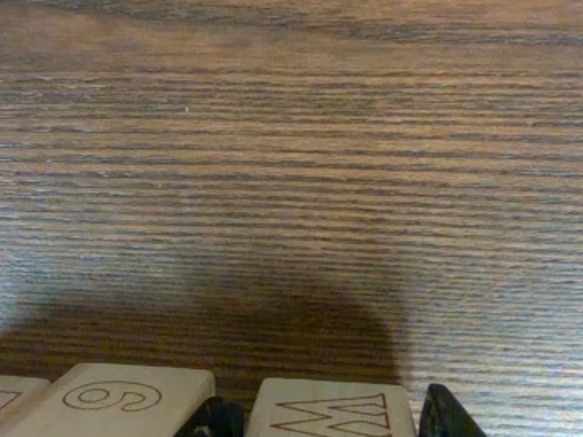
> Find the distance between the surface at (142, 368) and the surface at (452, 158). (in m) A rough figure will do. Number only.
0.07
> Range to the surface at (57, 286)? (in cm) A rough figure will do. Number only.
11
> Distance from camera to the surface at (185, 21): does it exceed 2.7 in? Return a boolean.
true
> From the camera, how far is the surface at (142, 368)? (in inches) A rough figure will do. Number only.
4
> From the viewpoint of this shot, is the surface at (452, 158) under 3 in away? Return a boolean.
false
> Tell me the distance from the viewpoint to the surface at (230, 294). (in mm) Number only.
107
